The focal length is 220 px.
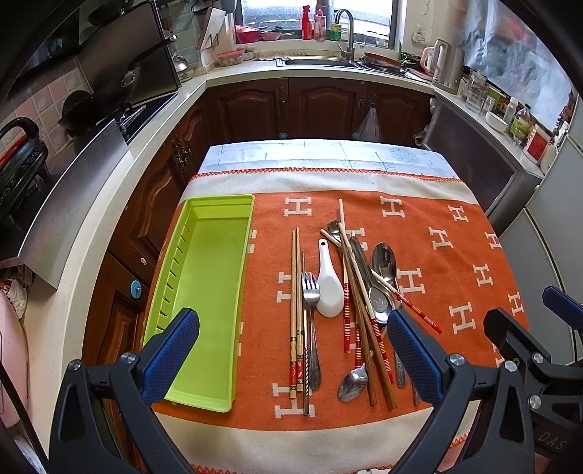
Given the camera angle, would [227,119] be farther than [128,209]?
Yes

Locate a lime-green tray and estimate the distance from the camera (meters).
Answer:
(204, 291), 0.300 meters

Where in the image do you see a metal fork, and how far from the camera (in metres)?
[310, 291], 0.281 metres

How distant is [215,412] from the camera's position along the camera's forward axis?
207mm

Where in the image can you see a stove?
[120, 120]

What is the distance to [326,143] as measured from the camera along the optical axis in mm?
521

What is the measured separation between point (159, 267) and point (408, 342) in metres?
0.367

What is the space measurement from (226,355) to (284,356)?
74 mm

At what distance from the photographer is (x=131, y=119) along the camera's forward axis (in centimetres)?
48.9

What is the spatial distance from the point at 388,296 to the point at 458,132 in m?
0.923

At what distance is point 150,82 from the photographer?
586 mm

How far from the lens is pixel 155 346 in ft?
0.244

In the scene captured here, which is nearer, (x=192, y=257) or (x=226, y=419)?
(x=226, y=419)

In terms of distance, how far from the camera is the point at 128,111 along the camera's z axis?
0.502 metres

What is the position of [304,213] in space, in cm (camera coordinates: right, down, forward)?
(2.4, -5.8, 37.8)

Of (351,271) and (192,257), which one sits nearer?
(351,271)

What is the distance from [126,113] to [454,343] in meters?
1.029

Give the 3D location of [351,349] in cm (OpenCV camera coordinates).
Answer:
(7.7, 12.8, 25.4)

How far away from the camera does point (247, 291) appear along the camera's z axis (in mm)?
302

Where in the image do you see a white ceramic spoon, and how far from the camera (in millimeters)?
[328,284], 287 millimeters

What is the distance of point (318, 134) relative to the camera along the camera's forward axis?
997 millimetres
